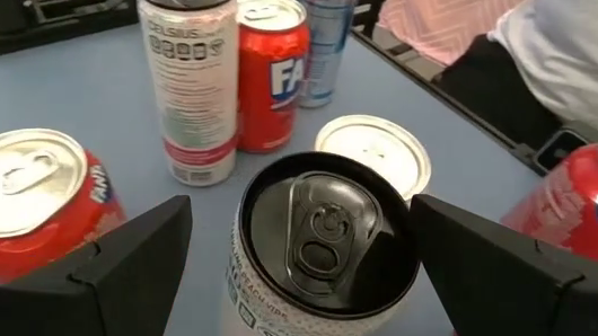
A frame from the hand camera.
Input: Reading this photo left to right like a line of text, which comes first, the white-topped can at (371, 150) or the red can at (10, 201)?
A: the white-topped can
B: the red can
Output: B
Input: In a horizontally flipped print of this photo, which half, left or right, should you tell a friend to check for the red can at (10, 201)?
A: right
B: left
Output: A
Input: Seen from the camera, to align the gripper with the white-topped can at (371, 150), should I move the gripper left or right?
A: left
B: right
Output: B
